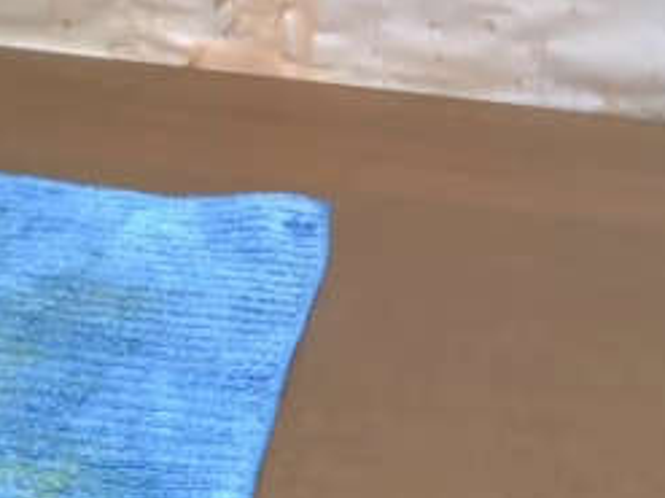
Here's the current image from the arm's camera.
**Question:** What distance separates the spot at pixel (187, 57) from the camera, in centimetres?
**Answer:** 62.9 centimetres.

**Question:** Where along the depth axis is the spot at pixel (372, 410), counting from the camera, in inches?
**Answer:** 13.9 inches.

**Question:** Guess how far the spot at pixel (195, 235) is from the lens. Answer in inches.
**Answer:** 17.4 inches.

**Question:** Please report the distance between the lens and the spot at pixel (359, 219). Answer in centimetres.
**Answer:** 47.0 centimetres.

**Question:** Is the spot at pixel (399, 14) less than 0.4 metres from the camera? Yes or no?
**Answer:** No.

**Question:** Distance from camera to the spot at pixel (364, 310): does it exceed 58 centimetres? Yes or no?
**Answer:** No.

